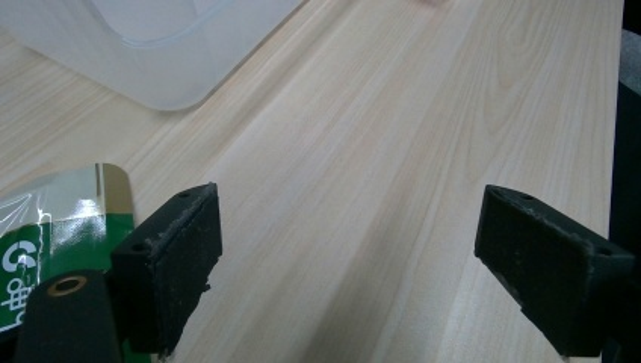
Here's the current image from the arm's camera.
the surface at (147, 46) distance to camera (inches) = 5
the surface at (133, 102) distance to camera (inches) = 7
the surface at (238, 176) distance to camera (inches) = 6
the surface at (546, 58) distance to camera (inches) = 9
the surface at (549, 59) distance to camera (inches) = 9
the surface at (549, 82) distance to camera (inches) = 9
